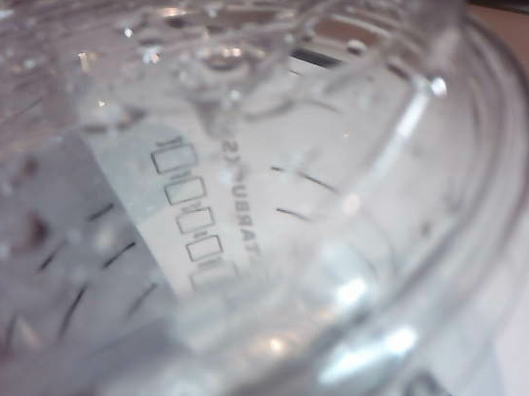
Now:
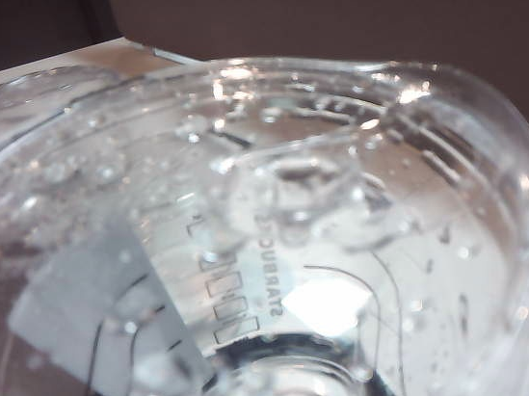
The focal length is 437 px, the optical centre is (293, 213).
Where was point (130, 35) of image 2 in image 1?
out of view
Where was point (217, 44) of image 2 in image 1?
out of view
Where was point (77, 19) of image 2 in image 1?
out of view
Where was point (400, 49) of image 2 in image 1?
out of view
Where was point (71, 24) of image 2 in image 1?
out of view
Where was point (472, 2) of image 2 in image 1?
out of view
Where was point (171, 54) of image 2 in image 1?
out of view
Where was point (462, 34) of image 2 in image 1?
out of view
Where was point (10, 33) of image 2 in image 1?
out of view
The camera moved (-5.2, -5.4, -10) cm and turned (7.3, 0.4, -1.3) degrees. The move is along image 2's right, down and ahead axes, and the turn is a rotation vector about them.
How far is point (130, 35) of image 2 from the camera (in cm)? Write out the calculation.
Same point in image 1: out of view, so can't triangulate
Depth by eye: about 91.0 cm
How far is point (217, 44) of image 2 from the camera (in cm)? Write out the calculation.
Same point in image 1: out of view, so can't triangulate
Depth by eye: about 70.4 cm
